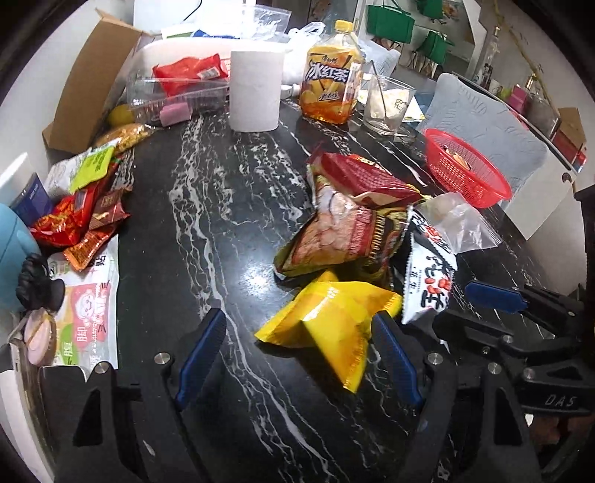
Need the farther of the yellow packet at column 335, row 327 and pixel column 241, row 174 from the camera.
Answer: pixel column 241, row 174
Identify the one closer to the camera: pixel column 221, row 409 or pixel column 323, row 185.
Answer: pixel column 221, row 409
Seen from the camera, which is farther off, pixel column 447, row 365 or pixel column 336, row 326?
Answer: pixel column 336, row 326
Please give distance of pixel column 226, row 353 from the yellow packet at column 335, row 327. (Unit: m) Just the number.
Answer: 0.071
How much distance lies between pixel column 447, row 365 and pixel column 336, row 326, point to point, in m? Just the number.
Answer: 0.062
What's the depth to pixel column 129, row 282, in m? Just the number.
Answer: 0.144
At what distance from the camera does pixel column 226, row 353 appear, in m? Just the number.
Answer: 0.130
